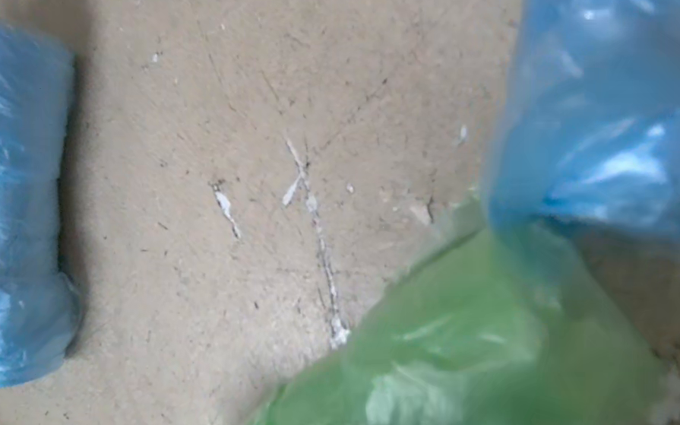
Input: the camera and point (525, 352) less than 40 mm apart?
(1) Yes (2) No
Output: (2) No
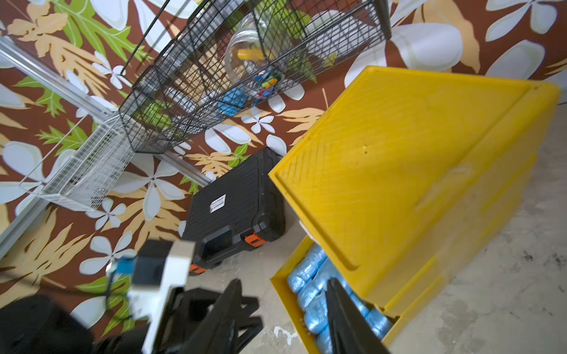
Input: the camera and point (406, 314) less than 100 mm apart?
(1) No (2) Yes
Output: (1) No
